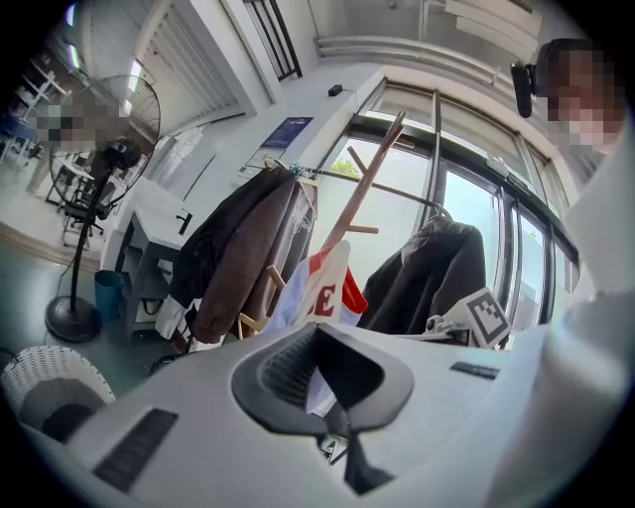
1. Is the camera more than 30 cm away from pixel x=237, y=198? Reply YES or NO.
YES
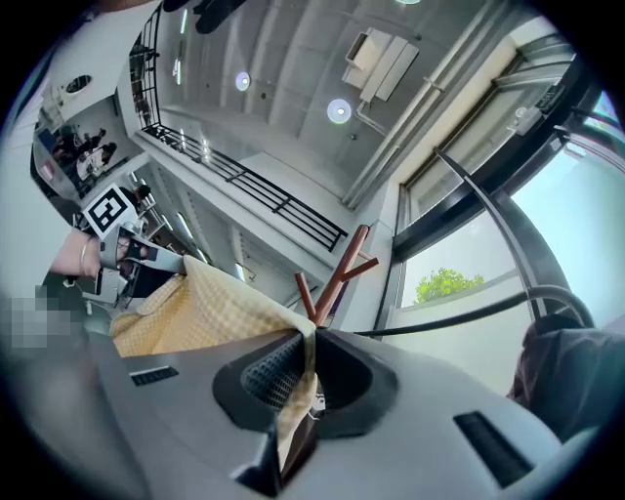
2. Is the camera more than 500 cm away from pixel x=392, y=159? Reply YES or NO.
NO
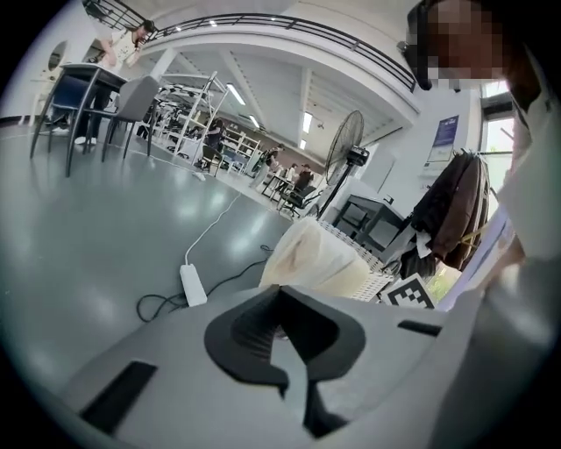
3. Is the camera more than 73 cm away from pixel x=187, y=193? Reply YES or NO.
YES
